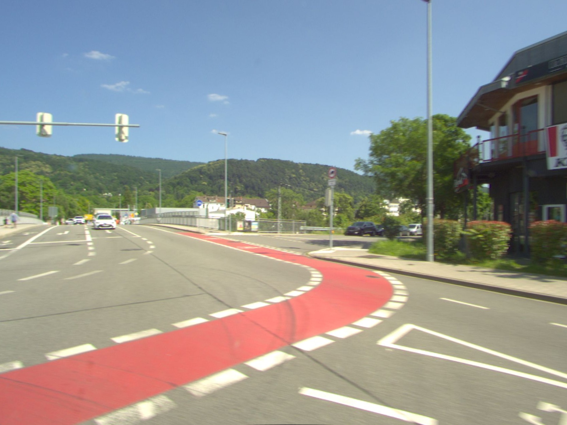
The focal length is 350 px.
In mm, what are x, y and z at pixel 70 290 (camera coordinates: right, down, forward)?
(-4374, 1551, 7183)

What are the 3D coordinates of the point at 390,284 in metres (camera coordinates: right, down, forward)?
(2.65, 1.71, 8.56)

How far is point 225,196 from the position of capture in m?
34.2

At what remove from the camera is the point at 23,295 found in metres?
6.76

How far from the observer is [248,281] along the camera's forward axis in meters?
8.41

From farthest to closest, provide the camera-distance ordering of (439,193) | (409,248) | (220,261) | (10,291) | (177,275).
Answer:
(439,193), (409,248), (220,261), (177,275), (10,291)

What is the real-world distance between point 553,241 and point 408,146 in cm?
1133

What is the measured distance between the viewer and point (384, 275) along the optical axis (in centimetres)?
1021

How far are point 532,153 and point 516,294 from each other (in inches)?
403

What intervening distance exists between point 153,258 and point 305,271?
6023mm

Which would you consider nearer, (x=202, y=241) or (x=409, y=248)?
(x=409, y=248)

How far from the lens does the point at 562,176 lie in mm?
13339

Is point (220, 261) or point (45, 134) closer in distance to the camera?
point (220, 261)

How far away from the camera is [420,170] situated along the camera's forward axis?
18.8 metres

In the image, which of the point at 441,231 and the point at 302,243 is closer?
the point at 441,231

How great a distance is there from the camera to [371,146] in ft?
71.9

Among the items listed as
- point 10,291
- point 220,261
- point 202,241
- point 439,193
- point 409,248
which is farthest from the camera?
point 202,241

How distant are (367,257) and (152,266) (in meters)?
8.06

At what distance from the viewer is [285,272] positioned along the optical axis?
10111 millimetres

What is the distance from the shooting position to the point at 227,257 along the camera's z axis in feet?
45.0

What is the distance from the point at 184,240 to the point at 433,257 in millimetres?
15459

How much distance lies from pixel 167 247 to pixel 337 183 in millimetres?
9195

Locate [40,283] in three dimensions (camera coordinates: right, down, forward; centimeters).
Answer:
(-549, 155, 792)
